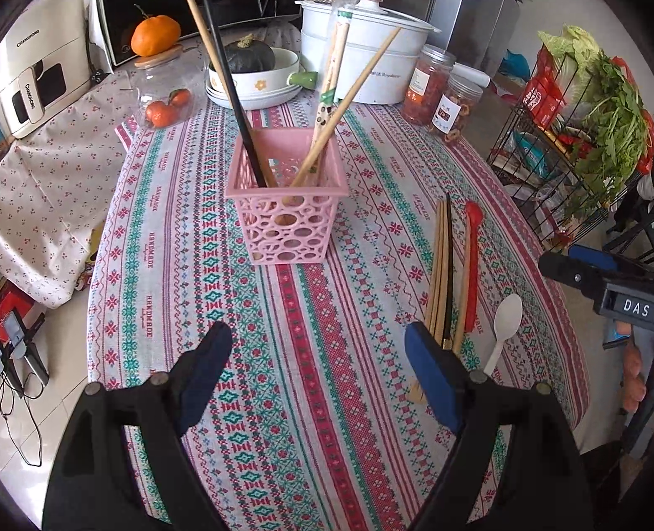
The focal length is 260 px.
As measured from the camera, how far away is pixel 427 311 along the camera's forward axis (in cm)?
22.8

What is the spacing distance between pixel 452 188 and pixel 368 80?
8.48 inches

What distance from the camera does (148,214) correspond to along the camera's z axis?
238 mm

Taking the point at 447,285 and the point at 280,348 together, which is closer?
the point at 280,348

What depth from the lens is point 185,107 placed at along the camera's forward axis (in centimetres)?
33.1

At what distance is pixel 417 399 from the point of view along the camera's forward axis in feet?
0.617

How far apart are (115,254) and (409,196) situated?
1.152 feet

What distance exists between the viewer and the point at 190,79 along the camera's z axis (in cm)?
29.7

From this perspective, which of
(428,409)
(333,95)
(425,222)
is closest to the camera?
(333,95)

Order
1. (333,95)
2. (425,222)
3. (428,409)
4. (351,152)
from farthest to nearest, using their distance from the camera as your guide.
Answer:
1. (351,152)
2. (425,222)
3. (428,409)
4. (333,95)

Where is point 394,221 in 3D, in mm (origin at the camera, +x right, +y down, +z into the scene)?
(75, -49, 276)

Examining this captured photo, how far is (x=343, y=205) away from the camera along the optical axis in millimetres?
279

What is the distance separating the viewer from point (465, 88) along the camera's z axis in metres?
0.269

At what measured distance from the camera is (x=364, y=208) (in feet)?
0.918

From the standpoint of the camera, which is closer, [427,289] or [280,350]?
[280,350]

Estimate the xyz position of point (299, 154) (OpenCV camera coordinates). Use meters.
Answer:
(-0.022, -0.093, 0.200)

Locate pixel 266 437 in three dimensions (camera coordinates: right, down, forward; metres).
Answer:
(-0.045, 0.135, 0.164)

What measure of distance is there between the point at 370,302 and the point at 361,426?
0.362ft

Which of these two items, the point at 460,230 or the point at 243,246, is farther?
the point at 460,230

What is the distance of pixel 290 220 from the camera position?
182 millimetres

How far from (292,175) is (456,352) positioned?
0.727ft

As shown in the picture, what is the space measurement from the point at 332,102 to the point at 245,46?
0.271 m

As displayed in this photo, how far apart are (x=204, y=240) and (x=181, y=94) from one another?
31.2 centimetres
